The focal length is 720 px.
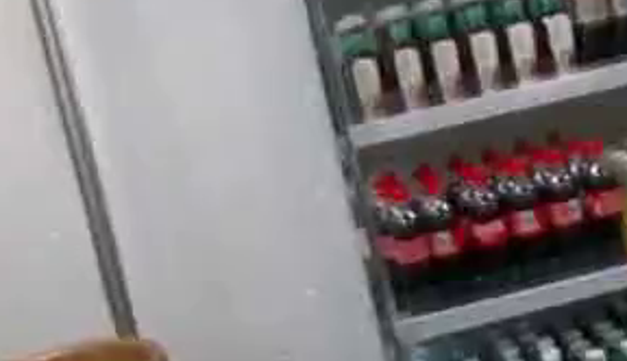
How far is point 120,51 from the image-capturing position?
183.2cm

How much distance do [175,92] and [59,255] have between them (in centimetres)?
49.9

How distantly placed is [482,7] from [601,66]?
0.242 metres

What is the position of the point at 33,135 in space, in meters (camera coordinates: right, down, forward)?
(-0.677, -0.108, 1.851)

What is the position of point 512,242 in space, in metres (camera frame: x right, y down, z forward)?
(0.364, 0.113, 1.274)

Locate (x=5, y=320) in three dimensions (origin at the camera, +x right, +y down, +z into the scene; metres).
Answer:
(-0.762, 0.353, 1.879)

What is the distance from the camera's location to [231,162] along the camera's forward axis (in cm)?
182.1

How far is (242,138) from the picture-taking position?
5.956 ft

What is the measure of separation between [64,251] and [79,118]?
1.089 ft

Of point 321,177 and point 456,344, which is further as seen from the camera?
point 321,177

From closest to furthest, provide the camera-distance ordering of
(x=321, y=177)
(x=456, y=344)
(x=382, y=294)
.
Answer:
(x=382, y=294) < (x=456, y=344) < (x=321, y=177)

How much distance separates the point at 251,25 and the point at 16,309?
0.922 m

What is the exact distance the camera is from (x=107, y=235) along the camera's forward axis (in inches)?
72.77

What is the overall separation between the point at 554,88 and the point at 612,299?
510mm

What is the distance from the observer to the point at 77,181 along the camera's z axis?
1845mm

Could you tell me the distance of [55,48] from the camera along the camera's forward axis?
1.826m

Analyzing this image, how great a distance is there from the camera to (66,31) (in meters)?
1.840

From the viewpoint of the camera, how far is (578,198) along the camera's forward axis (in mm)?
1250

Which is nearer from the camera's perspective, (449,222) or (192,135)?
(449,222)

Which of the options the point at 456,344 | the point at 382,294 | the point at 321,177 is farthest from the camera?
the point at 321,177

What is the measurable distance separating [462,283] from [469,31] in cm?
45.6

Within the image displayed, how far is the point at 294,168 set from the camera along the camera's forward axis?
5.922 feet
